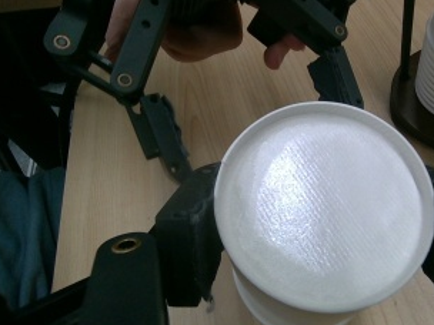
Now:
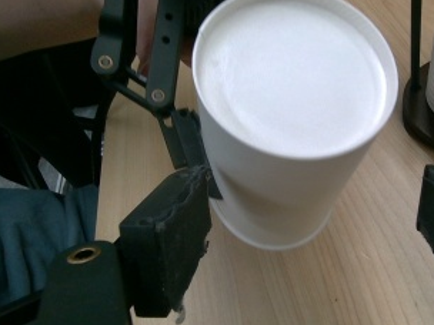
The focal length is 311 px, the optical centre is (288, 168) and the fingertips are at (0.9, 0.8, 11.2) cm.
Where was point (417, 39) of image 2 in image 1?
[409, 27]
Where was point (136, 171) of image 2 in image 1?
[106, 156]
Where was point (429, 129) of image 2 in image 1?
[416, 121]
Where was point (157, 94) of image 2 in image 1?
[124, 79]
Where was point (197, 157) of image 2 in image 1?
[172, 146]
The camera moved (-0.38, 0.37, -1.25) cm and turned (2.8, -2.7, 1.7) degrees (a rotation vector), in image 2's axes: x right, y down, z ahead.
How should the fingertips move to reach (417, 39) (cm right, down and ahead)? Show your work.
Same point in image 1: (409, 27)
Lens distortion: small
Without the rotation = (409, 27) rotated by (-2.8, 2.7, -1.7) degrees = (419, 39)
Disparity in x = 419 - 417 = 2 px, too small to triangulate
Depth by eye ~ 21.5 cm
Right of the camera ~ 9.0 cm
Down from the camera ~ -9.1 cm
From the fingertips = (right, down, depth) - fingertips = (9.0, -9.1, 21.5) - (0.9, 0.8, 11.2) = (8.1, -9.9, 10.3) cm
Would the fingertips close on that exact spot? no
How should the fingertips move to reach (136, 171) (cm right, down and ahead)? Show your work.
Same point in image 1: (106, 156)
Lens distortion: small
Without the rotation = (106, 156) rotated by (-2.8, 2.7, -1.7) degrees = (125, 176)
Disparity in x = 125 - 136 = -11 px
Pixels from centre = 125 - 288 = -163 px
Depth = (focal length * move right - pixels from centre * move ahead) / disparity = (311 * (-0.38) - (-163) * (-1.25)) / (-11) = (-118.18 - 203.75) / (-11) = -321.93 / (-11) = 29.3 cm
Right of the camera = (x - centre x) * depth / focal length = (136 - 288) * 29.3 / 311 = -14.3 cm
Down from the camera = (y - centre y) * depth / focal length = (171 - 168) * 29.3 / 311 = 0.3 cm
From the fingertips = (right, down, depth) - fingertips = (-14.3, 0.3, 29.3) - (0.9, 0.8, 11.2) = (-15.2, -0.5, 18.1) cm
Would the fingertips close on that exact spot? no
